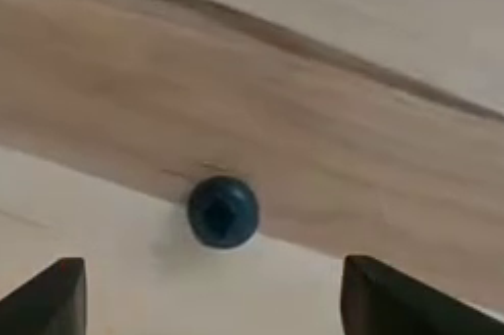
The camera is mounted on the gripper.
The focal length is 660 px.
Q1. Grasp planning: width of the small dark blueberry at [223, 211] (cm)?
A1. 1.6 cm

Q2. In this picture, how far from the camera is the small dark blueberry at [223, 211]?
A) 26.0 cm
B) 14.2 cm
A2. B

